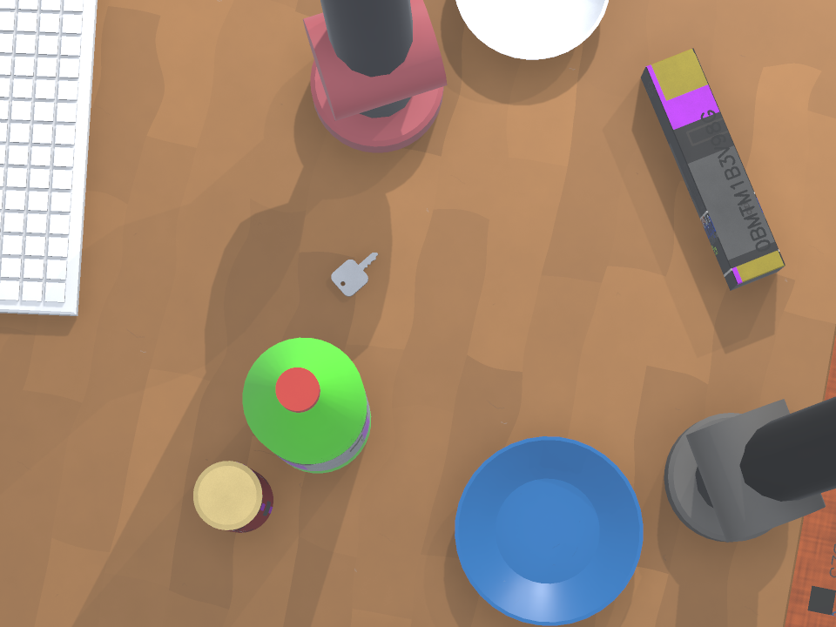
How far does the surface at (351, 503) sit from the key at (352, 275)?
0.19 m

In this picture, how far from the camera is the can at (232, 497)?
1.60 m

Distance between the plate at (549, 530) and the box at (711, 169) please
0.33 m

